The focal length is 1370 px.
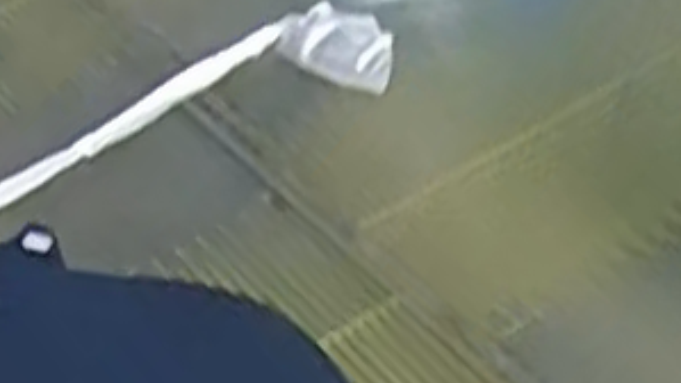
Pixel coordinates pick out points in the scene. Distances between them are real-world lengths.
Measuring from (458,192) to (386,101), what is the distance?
0.466 feet

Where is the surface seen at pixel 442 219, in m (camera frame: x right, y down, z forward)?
(0.076, 0.022, 1.038)

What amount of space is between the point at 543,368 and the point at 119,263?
34.4cm

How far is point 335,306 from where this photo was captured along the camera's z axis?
3.152 ft

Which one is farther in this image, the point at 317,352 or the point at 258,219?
the point at 258,219

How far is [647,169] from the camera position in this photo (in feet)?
3.59

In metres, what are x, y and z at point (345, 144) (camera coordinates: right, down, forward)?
(0.003, -0.039, 1.164)

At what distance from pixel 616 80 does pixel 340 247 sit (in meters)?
0.32

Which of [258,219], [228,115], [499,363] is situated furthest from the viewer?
[228,115]

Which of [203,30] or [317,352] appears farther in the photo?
[203,30]

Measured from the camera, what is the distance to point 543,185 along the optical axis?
107.7cm

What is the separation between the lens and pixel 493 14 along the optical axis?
125.3 cm

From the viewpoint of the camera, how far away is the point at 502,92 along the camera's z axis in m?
1.17

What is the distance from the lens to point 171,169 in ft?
3.74

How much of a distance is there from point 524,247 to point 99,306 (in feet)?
1.03

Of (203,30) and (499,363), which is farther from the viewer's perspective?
(203,30)

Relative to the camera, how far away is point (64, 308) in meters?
0.99

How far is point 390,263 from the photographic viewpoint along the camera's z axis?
991 millimetres

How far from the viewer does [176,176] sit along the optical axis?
3.737 ft

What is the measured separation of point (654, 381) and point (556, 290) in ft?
0.34

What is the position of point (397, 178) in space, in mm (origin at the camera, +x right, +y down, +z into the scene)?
(46, -10, 1140)

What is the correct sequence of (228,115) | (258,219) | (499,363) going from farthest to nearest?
(228,115)
(258,219)
(499,363)

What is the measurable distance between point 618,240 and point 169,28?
1.517ft
